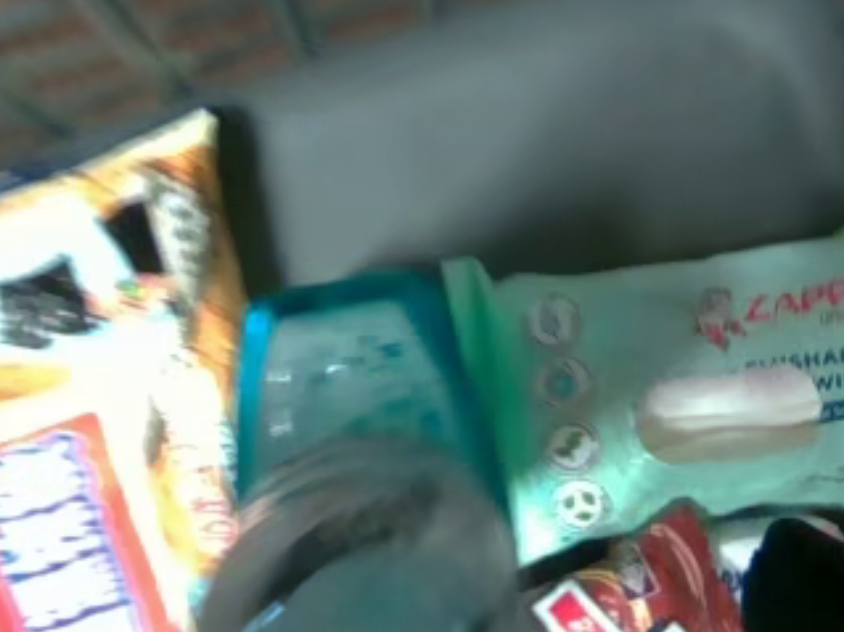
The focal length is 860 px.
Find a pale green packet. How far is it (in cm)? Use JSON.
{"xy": [816, 305], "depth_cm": 20.8}
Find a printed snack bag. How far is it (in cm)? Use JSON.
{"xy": [3, 353], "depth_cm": 21.2}
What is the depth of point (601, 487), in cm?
21.1
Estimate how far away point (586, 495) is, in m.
0.21
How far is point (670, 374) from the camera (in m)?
0.21
